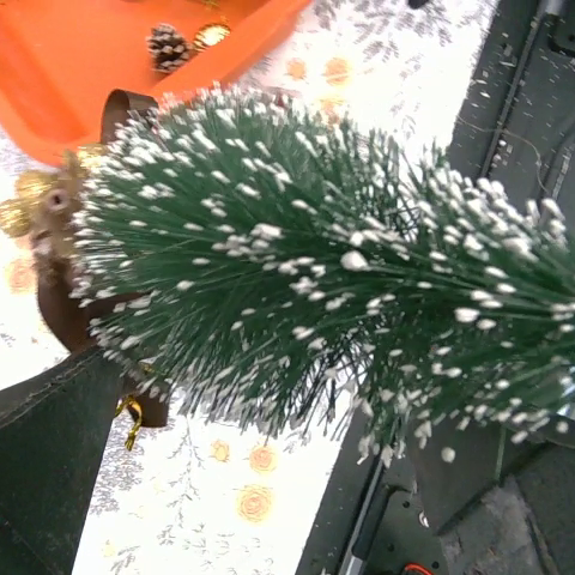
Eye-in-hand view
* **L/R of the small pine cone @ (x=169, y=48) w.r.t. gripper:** left
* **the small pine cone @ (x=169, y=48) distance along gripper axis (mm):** 336
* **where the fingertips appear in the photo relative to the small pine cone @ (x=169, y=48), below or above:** below
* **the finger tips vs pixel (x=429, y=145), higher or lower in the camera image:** lower
